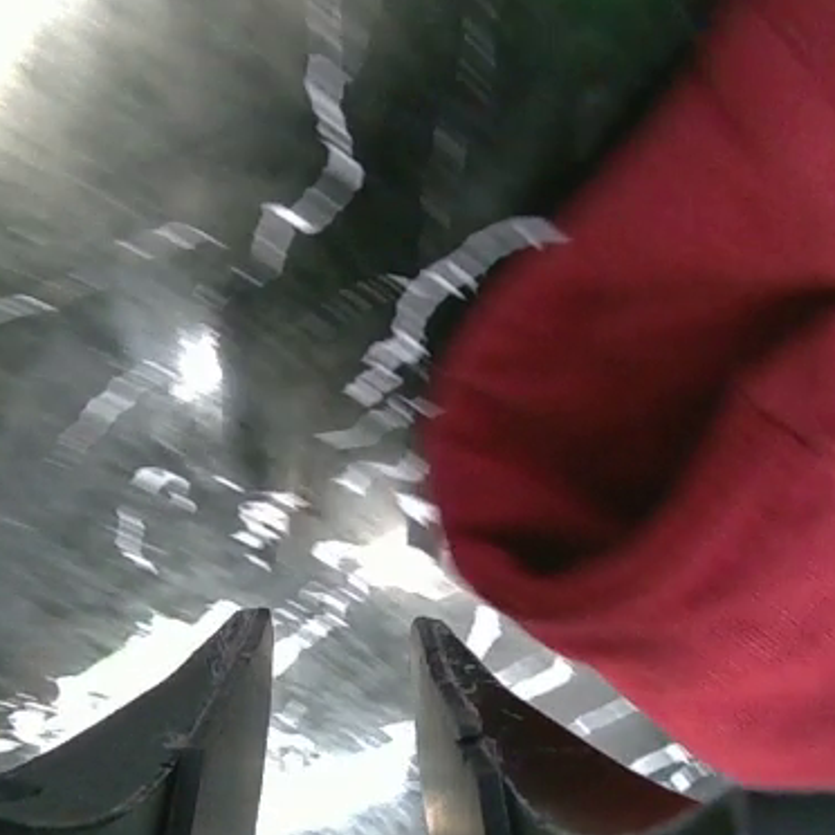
sideways alignment to the maroon cloth at <797, 429>: 6.5 cm right
fingertips to the maroon cloth at <797, 429> along approach axis: 0.9 cm
